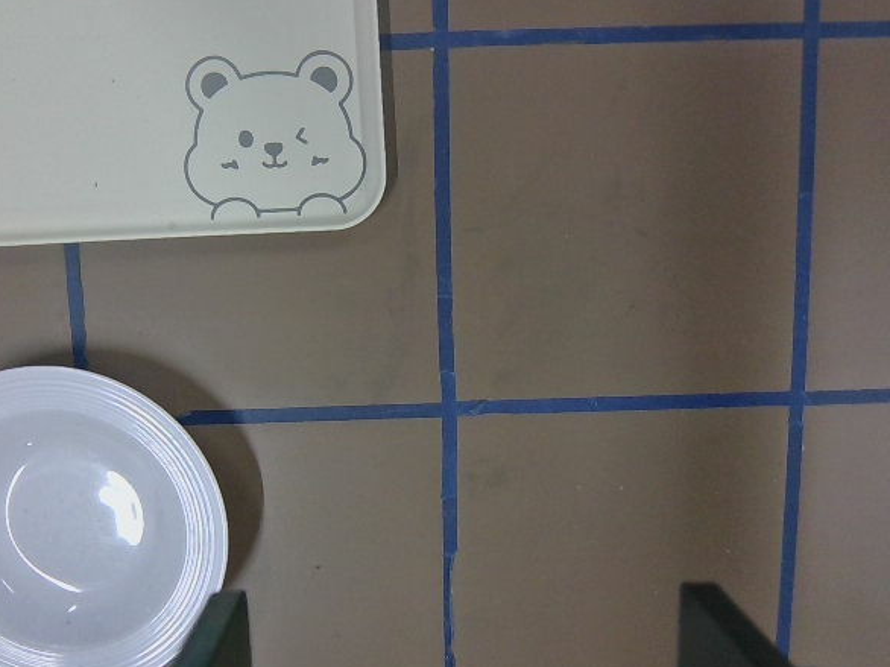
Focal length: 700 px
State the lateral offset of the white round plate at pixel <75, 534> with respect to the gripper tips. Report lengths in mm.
Left: 240 millimeters
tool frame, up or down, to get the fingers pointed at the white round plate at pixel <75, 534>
Down
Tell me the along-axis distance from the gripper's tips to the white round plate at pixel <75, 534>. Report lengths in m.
Around 0.312 meters
